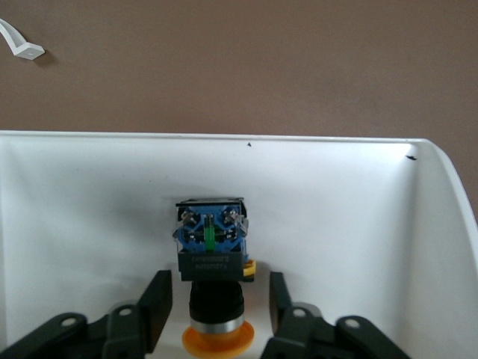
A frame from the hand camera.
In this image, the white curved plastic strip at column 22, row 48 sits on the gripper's left.
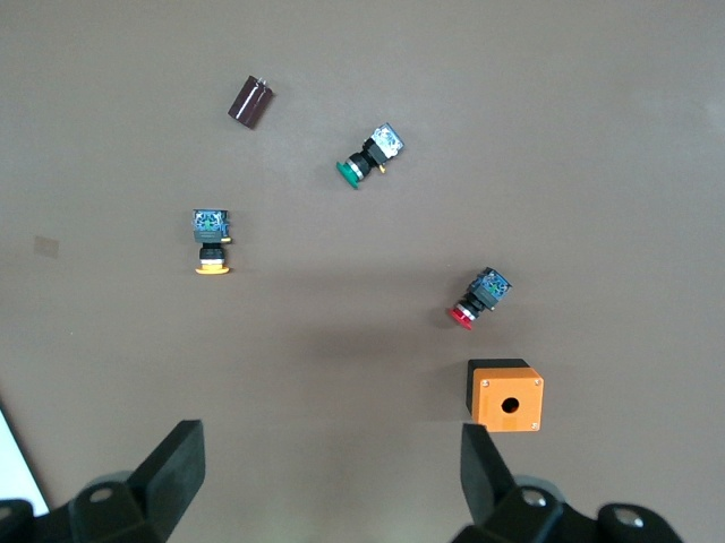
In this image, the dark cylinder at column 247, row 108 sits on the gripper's left.
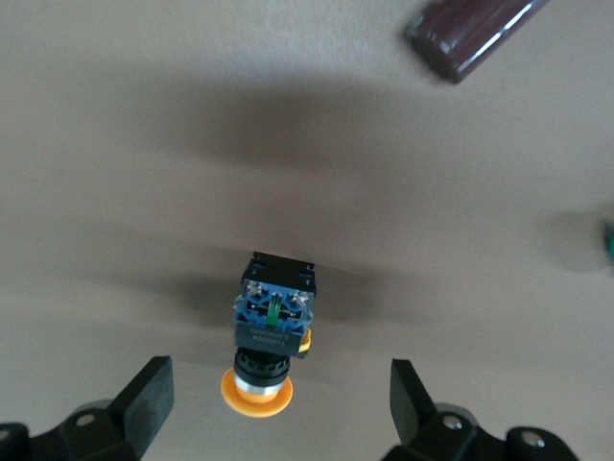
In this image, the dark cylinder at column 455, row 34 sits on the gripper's right.
